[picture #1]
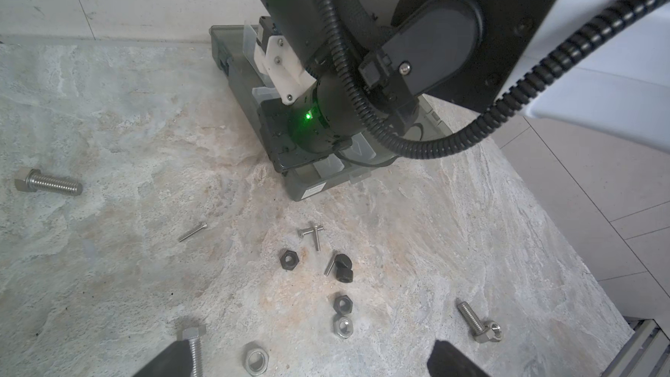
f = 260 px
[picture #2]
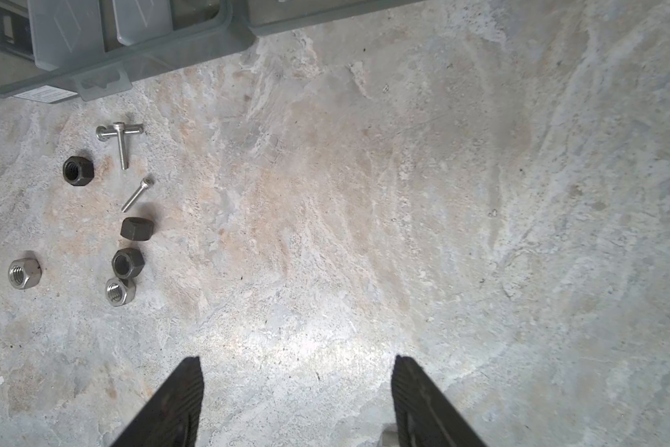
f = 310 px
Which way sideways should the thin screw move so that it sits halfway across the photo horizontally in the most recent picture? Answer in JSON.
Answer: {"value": "right"}
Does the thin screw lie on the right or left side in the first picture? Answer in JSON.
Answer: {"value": "left"}
